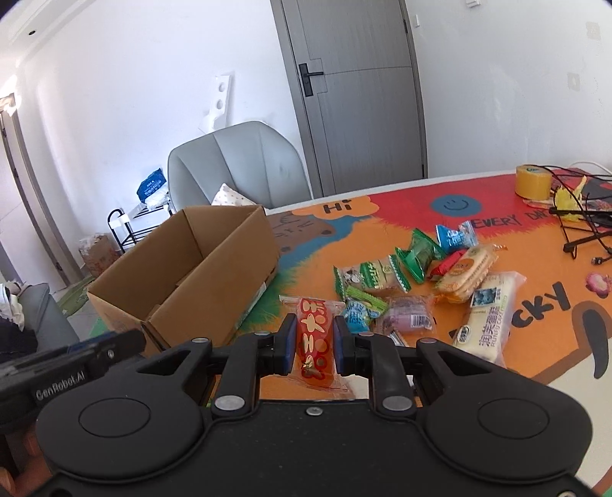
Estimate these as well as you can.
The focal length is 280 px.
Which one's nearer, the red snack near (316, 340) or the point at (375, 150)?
The red snack near (316, 340)
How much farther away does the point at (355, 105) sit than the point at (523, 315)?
Approximately 1.441 m
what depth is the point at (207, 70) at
Approximately 1.484 m
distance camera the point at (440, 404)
Approximately 0.053 m
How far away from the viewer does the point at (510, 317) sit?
Approximately 0.213 m
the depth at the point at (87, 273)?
Approximately 2.127 m
